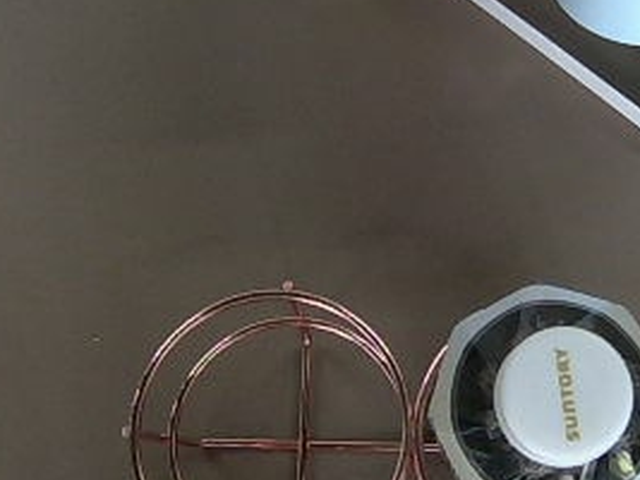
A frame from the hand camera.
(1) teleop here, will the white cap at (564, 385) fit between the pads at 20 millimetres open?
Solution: no
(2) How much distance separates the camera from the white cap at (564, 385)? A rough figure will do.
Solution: Depth: 14 inches.
